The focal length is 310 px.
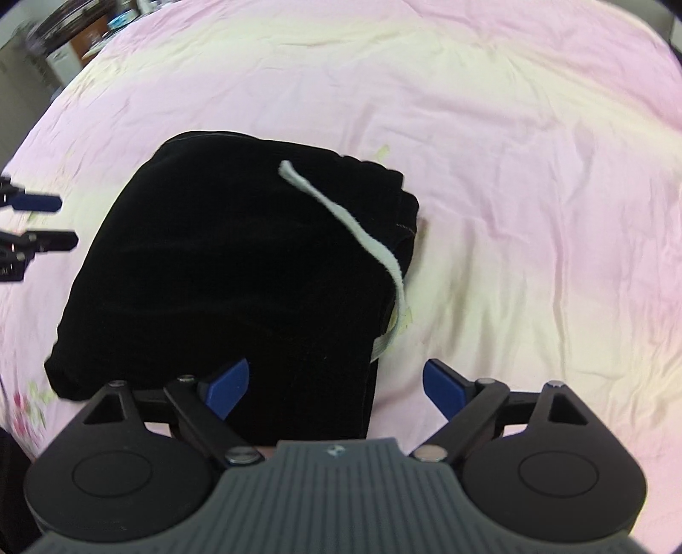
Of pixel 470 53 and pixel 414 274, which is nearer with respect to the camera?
pixel 414 274

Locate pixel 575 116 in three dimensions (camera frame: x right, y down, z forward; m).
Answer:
(0.327, -0.236, 0.294)

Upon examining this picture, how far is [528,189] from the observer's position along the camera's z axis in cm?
26.5

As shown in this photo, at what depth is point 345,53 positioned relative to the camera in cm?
37.7

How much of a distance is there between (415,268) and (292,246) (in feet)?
0.349

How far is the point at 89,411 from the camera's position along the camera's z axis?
62 mm

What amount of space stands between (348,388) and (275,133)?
0.948ft

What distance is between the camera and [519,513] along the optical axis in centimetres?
3.6

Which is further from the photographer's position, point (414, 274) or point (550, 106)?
point (550, 106)

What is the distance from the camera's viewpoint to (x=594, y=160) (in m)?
0.265

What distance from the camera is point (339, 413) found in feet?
0.562

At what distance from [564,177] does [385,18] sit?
17.04 inches

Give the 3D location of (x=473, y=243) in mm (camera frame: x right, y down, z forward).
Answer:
(115, -37, 248)

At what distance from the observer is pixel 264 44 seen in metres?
0.420

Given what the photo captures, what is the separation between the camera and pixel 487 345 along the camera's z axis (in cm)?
21.6

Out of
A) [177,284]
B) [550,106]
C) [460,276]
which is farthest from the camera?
[550,106]

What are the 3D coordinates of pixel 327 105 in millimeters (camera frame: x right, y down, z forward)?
(-13, -218, 333)

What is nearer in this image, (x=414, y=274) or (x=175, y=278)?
(x=175, y=278)

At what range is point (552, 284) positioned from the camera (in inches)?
8.97

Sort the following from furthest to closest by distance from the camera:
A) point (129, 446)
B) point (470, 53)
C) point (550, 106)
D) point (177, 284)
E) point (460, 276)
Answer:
point (470, 53) > point (550, 106) > point (460, 276) > point (177, 284) > point (129, 446)

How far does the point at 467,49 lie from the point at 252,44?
0.369 m

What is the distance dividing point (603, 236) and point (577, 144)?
0.135 meters

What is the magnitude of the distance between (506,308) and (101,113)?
29.11 inches
